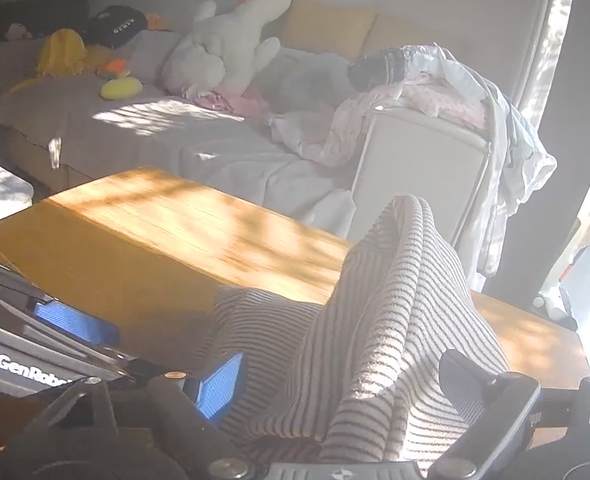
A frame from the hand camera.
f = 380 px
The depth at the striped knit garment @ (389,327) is 13 cm.
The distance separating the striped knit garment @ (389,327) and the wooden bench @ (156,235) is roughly 28 cm.
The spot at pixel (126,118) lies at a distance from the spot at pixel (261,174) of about 55 cm.
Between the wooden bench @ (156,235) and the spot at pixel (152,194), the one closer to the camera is the wooden bench @ (156,235).
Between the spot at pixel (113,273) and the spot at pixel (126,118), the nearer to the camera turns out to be the spot at pixel (113,273).
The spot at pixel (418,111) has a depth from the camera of 74 cm.
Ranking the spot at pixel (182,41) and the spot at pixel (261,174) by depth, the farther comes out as the spot at pixel (182,41).
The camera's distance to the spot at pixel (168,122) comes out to 106 cm.
